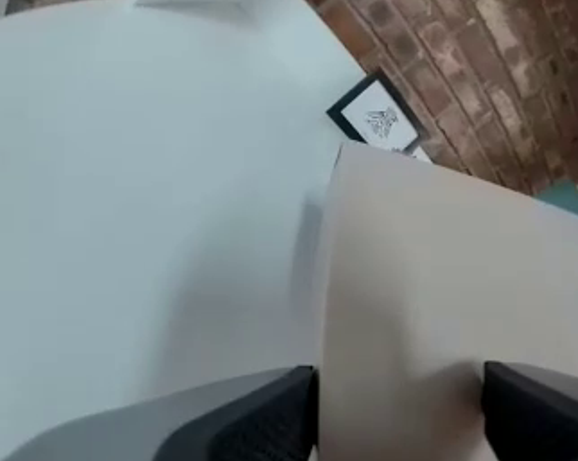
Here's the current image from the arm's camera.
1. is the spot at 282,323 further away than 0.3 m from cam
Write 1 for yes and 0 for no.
0
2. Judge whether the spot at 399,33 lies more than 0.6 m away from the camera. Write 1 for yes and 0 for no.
0
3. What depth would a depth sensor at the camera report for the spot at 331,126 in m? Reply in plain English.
The depth of the spot at 331,126 is 0.411 m.
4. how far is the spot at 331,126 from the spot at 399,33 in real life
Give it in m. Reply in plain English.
The distance separating the spot at 399,33 and the spot at 331,126 is roughly 0.226 m.
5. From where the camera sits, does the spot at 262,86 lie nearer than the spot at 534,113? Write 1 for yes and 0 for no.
1
